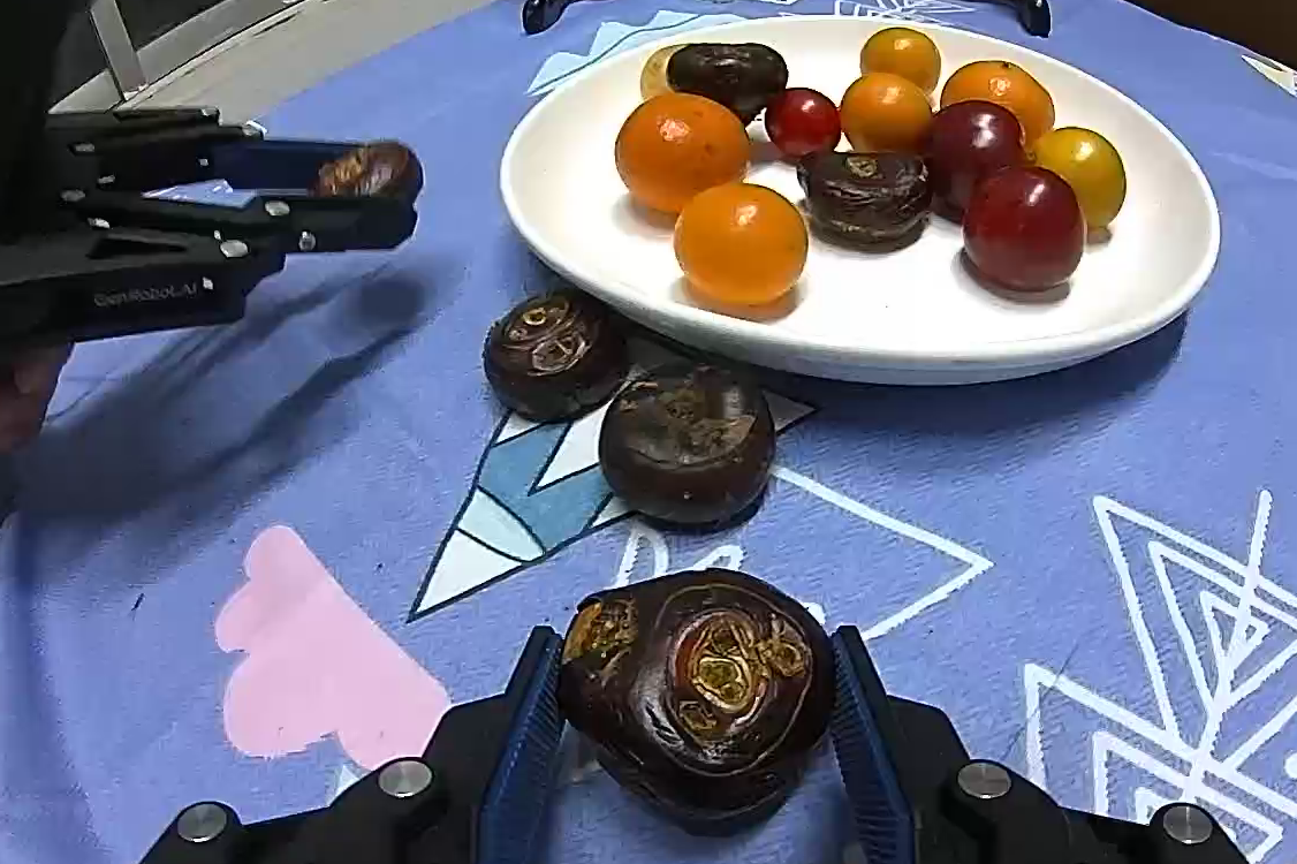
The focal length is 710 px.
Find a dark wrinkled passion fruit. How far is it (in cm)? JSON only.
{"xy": [696, 681], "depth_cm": 10.4}
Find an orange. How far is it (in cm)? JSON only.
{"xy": [677, 145], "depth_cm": 21.1}
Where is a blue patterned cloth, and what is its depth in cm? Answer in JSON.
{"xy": [1284, 562], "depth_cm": 13.7}
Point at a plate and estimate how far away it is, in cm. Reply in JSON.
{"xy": [863, 317], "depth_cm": 19.7}
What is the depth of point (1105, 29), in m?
0.409
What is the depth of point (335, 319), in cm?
23.6
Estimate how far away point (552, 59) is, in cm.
39.8
